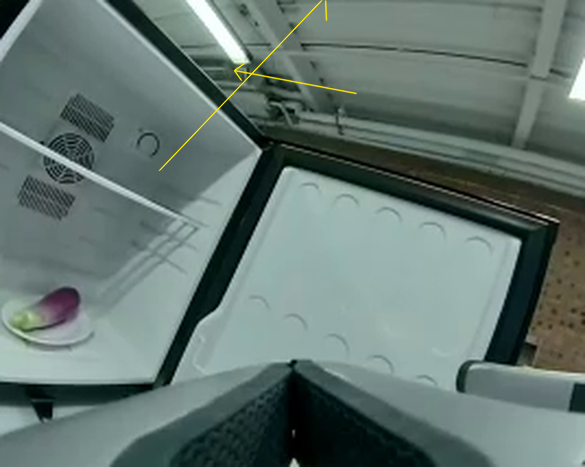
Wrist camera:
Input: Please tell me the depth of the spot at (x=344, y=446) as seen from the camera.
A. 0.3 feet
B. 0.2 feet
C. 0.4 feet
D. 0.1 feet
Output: A.
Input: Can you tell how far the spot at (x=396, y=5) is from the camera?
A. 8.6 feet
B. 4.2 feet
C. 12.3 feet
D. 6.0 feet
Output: D.
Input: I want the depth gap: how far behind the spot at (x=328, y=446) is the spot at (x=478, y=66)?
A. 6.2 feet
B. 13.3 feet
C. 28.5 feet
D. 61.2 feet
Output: A.
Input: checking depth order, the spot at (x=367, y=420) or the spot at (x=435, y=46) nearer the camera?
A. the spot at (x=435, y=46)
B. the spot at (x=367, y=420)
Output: B.
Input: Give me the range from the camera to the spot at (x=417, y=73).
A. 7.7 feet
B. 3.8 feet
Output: A.
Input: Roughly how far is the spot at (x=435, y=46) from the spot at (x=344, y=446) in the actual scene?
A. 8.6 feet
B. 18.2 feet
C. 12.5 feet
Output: A.
